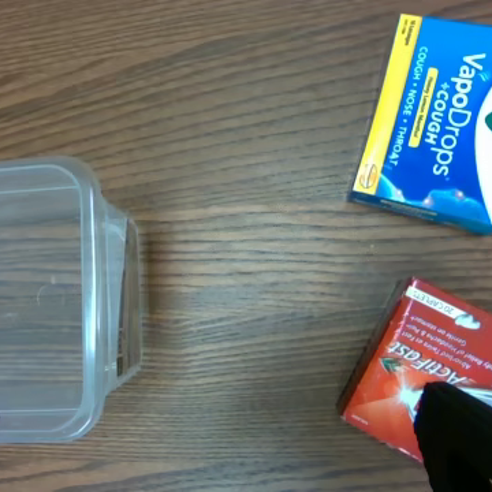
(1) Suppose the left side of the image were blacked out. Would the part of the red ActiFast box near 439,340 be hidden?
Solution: no
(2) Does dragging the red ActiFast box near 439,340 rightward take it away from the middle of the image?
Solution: yes
